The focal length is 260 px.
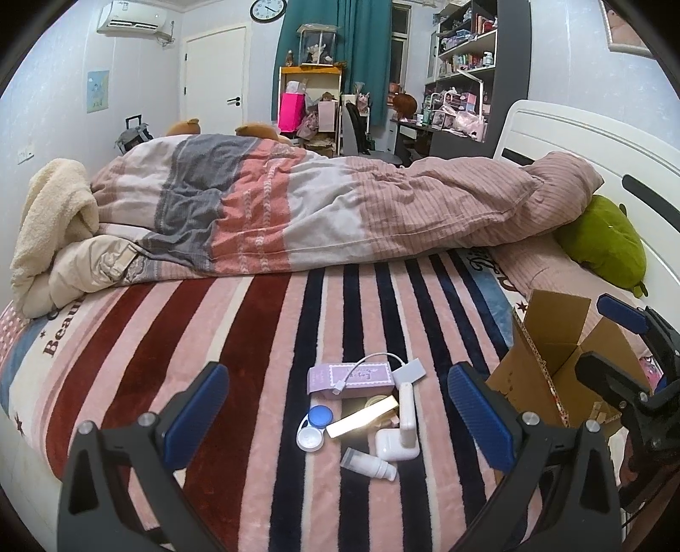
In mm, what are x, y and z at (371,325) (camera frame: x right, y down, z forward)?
(53, 62, 418)

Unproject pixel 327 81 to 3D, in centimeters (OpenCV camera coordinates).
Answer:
(-11.3, -210.2, 204.7)

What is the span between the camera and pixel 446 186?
1.742 ft

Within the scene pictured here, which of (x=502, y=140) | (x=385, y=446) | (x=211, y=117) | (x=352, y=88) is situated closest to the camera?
(x=385, y=446)

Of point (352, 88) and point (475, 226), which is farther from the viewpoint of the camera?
point (352, 88)

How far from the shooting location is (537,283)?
0.464 m

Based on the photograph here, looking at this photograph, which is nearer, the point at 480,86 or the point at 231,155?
the point at 231,155

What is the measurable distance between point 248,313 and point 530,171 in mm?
749

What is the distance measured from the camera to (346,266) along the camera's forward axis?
55.4 cm

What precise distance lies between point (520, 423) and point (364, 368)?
0.882 feet

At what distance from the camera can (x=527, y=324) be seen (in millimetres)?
247

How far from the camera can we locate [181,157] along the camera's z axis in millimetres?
493

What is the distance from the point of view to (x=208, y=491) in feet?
0.615

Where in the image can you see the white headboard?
(595,145)

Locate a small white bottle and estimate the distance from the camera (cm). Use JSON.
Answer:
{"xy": [369, 464], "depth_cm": 22.7}

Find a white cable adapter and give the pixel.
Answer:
(409, 370)

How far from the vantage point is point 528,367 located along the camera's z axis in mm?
198

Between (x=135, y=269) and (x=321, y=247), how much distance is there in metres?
0.407

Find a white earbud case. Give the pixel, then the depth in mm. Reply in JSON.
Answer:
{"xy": [396, 444], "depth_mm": 250}

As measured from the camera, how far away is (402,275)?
0.539 meters

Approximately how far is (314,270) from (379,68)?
2.640 m

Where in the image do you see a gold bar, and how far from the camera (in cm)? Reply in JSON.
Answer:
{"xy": [362, 421], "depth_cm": 26.8}

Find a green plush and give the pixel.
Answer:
(604,242)
